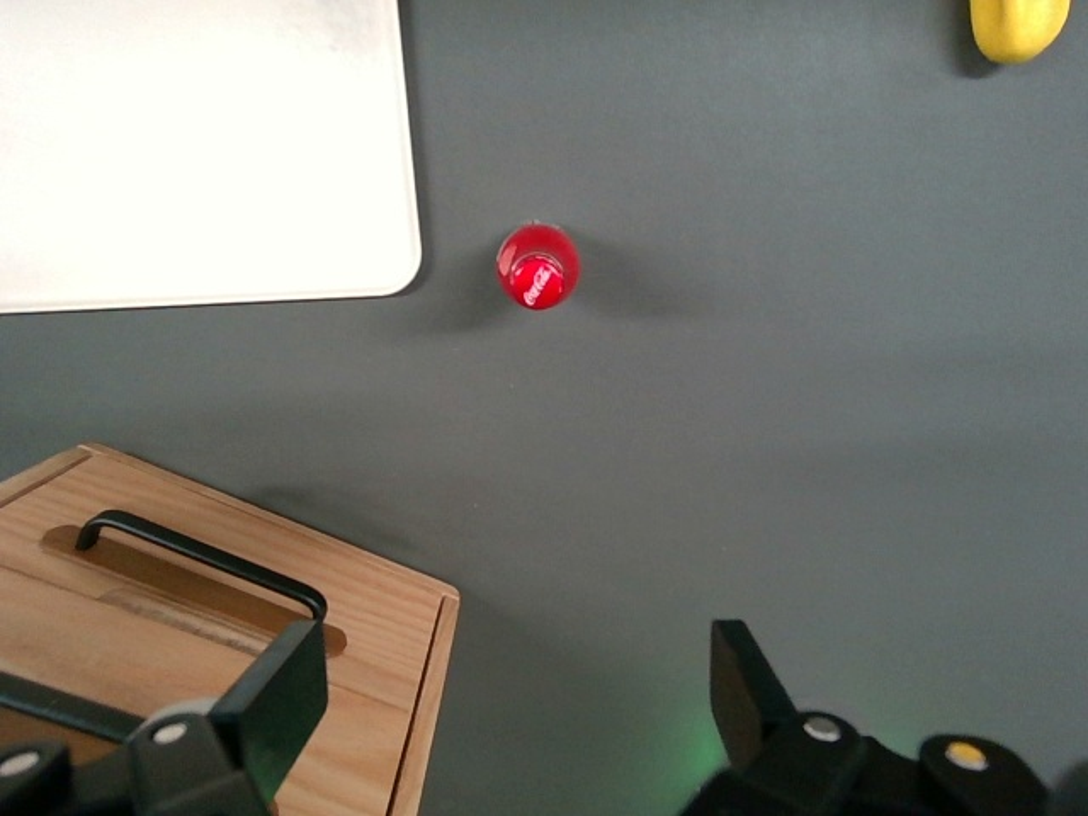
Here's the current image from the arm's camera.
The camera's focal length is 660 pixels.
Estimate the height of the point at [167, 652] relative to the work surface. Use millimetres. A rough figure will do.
about 187 mm
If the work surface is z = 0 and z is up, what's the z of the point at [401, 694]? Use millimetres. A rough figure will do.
about 154 mm
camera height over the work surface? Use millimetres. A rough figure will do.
about 522 mm
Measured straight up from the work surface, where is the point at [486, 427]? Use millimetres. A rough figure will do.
about 0 mm
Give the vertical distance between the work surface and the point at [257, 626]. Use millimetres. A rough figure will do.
about 143 mm
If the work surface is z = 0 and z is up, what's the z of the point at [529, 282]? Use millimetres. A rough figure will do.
about 182 mm
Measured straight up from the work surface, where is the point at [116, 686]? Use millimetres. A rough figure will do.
about 221 mm
